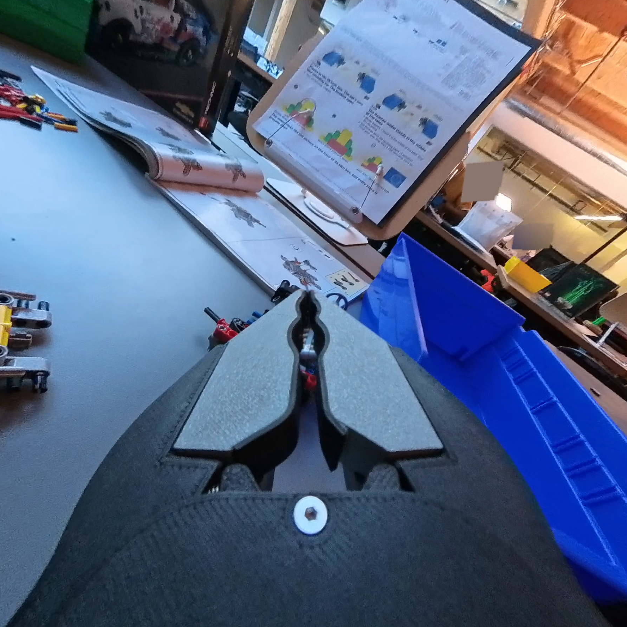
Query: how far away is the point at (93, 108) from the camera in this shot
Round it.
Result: 40cm.
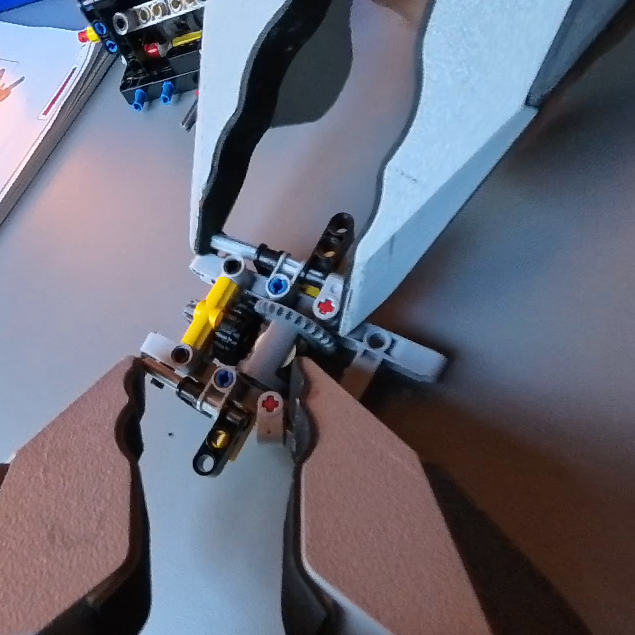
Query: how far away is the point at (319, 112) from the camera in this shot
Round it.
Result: 18cm.
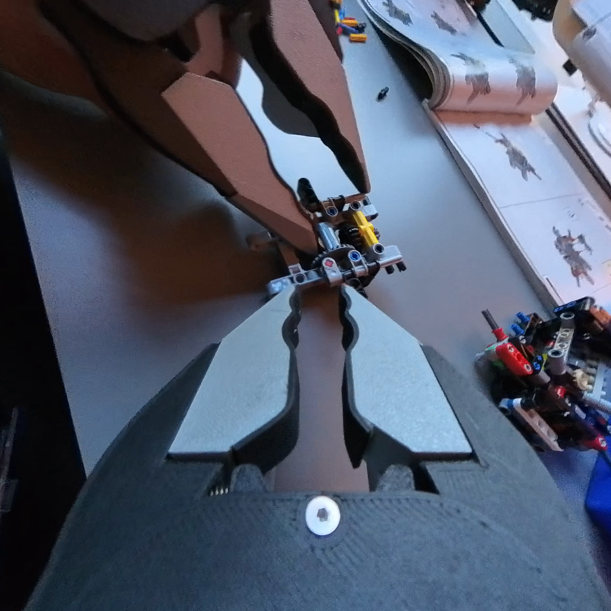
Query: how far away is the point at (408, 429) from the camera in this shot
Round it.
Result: 7cm.
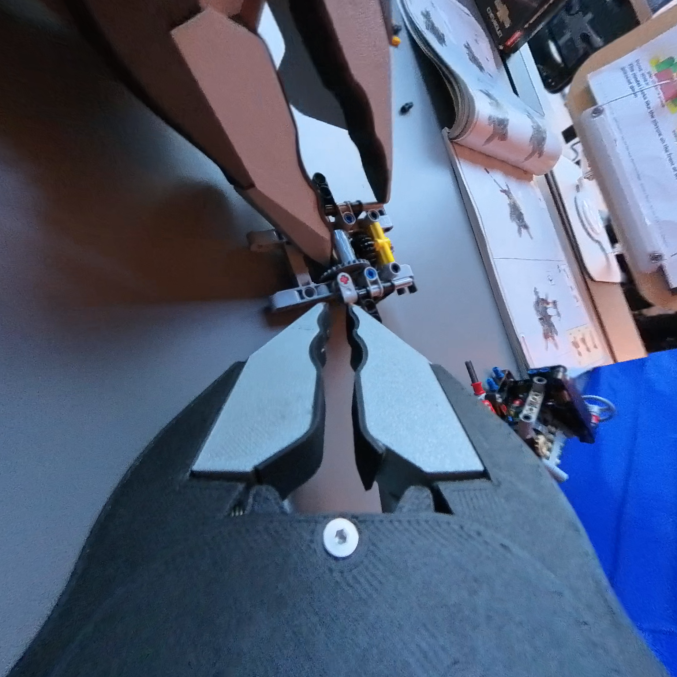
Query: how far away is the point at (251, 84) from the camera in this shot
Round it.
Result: 9cm.
